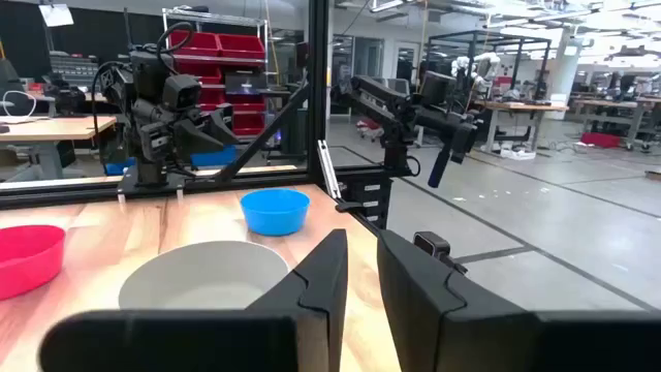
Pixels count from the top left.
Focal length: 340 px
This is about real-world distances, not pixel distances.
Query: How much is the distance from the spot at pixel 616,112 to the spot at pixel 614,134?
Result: 1.3 feet
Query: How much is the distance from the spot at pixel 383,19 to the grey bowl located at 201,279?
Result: 18.5 feet
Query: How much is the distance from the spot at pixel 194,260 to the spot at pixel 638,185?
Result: 17.9 feet
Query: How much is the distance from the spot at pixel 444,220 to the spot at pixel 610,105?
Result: 14.4 feet
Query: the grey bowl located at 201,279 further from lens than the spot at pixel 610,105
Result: No
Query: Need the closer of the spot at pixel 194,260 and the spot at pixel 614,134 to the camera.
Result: The spot at pixel 194,260
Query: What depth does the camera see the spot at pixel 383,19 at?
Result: 17.1 feet
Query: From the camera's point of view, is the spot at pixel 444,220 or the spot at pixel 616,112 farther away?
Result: The spot at pixel 616,112
